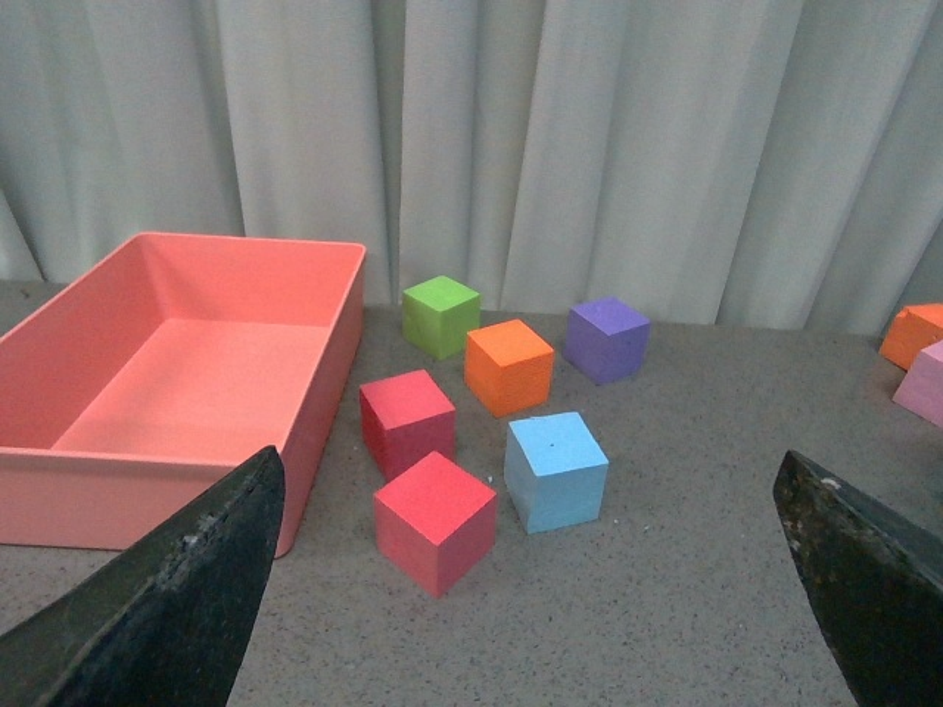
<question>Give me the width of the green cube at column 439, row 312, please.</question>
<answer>8.3 centimeters.</answer>
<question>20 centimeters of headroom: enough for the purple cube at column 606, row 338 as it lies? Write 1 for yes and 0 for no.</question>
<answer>1</answer>
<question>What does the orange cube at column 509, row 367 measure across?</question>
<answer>9.0 centimeters.</answer>
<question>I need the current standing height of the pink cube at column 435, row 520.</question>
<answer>5.9 centimeters.</answer>
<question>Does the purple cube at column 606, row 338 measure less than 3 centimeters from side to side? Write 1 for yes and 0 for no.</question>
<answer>0</answer>
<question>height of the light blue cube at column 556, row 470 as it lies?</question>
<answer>6.4 centimeters.</answer>
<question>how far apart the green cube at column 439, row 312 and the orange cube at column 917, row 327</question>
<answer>52.4 centimeters.</answer>
